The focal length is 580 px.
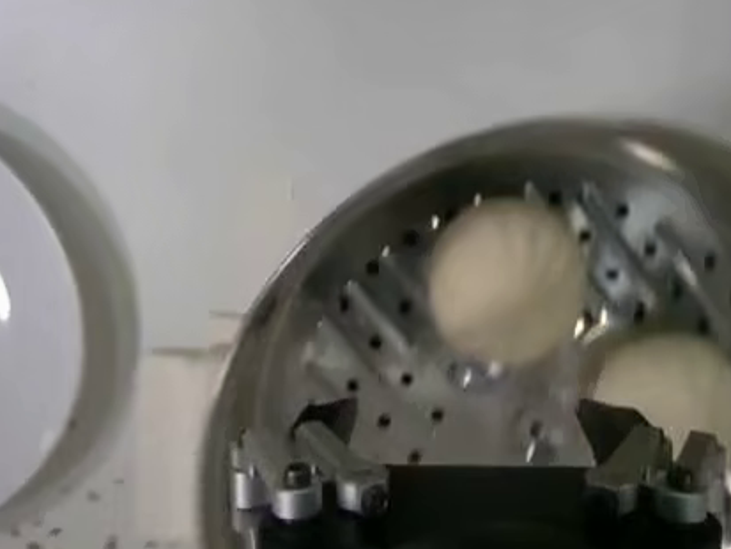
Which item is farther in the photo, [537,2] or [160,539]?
[160,539]

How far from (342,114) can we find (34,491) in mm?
363

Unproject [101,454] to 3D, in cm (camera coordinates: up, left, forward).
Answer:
(-13.5, 19.6, 46.3)

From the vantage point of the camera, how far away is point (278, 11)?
1.345 feet

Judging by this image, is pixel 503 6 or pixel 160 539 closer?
pixel 503 6

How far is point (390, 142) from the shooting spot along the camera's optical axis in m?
0.42

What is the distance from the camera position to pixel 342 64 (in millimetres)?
415

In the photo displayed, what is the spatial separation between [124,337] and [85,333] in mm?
26

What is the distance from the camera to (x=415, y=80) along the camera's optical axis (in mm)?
415

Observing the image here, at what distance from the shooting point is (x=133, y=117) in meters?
0.42

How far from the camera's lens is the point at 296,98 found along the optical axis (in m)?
0.42

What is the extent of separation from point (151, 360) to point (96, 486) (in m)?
0.11

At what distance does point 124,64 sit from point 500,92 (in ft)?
0.85

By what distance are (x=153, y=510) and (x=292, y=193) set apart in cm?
27.0

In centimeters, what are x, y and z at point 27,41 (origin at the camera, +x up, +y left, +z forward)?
(15.5, 22.2, 41.5)

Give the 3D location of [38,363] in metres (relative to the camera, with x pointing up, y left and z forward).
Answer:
(-0.064, 0.232, 0.448)

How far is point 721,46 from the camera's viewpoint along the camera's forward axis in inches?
16.03

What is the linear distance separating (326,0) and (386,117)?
8.9 cm

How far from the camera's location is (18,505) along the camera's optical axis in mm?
470

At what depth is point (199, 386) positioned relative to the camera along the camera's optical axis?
45.7 cm
